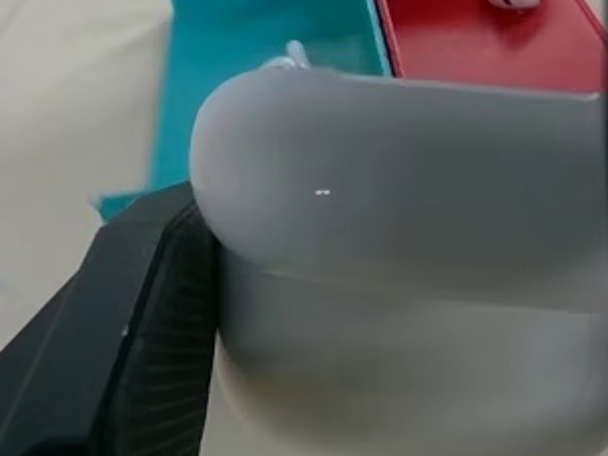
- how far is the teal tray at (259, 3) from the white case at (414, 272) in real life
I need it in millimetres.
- roughly 261 millimetres
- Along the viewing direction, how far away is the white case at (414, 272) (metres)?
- roughly 0.076 metres
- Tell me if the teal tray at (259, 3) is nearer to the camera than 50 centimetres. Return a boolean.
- true
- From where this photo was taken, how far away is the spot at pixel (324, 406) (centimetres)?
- roughly 8.7 centimetres
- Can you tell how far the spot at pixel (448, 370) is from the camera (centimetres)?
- roughly 8.3 centimetres
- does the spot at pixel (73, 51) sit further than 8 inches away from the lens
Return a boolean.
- true
